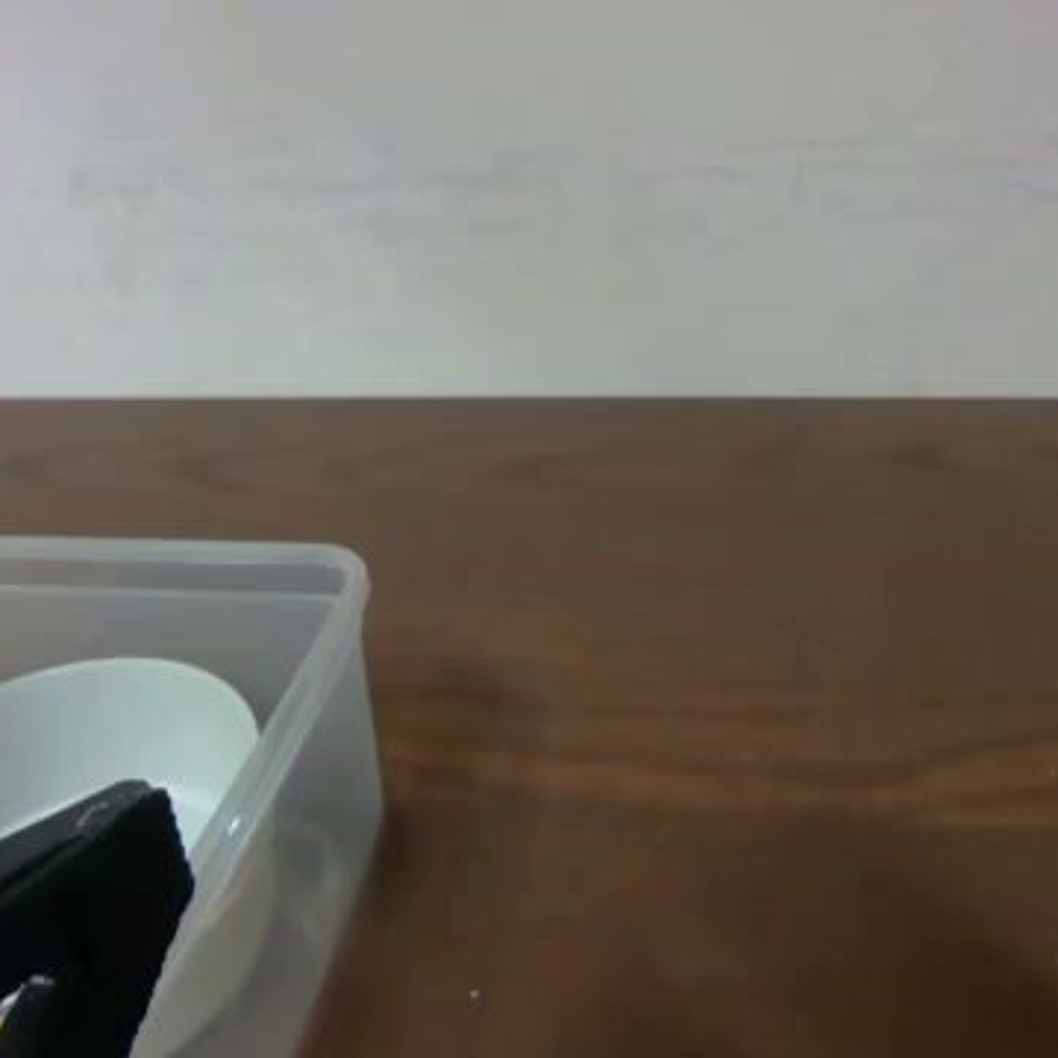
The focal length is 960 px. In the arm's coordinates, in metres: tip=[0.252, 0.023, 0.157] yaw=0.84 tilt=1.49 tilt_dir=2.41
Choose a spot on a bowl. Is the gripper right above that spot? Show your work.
Bowl: at (1, 771)
Where the gripper would land: below the image
Offset right in the image ~ -0.201 m
Offset up in the image ~ 0.150 m
Image right, in the arm's axes = (cos(yaw), sin(yaw)) = (cos(0.84), sin(0.84)) = (0.667, 0.745)
Image up, in the arm's axes = (-sin(yaw), cos(yaw)) = (-0.745, 0.667)
Move = offset right * image right + offset up * image up = -0.201 * (0.667, 0.745) + 0.150 * (-0.745, 0.667) = (-0.246, -0.050) m
New position = tip + move = (0.252, 0.023) + (-0.246, -0.050) = (0.006, -0.027) m
Distance to move = sqrt((-0.246)**2 + (-0.050)**2) = 0.251 m
Lined up (within 0.02 m)? 0.251 >= 0.02, so no
